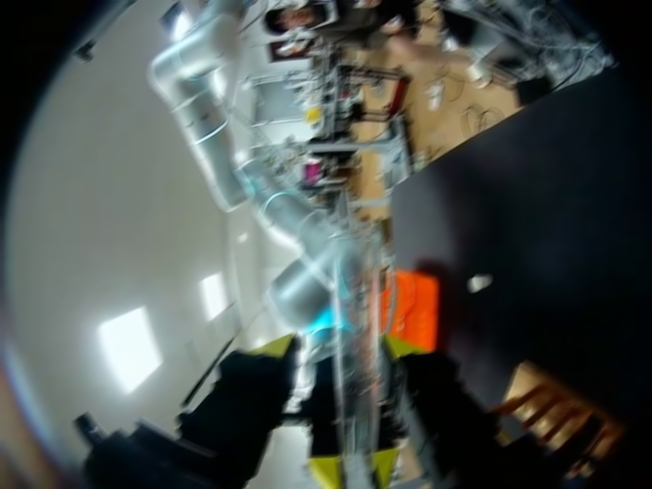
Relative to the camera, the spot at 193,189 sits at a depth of two hundred forty-three centimetres.
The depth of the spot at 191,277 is two hundred thirty centimetres.
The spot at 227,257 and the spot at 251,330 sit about one hundred sixty-one centimetres from each other.
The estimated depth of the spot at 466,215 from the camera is thirty centimetres.
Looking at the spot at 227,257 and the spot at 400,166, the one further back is the spot at 227,257.
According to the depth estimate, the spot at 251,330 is four hundred four centimetres from the camera.
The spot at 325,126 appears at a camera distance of four hundred forty-three centimetres.
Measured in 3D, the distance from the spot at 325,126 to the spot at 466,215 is five hundred nine centimetres.
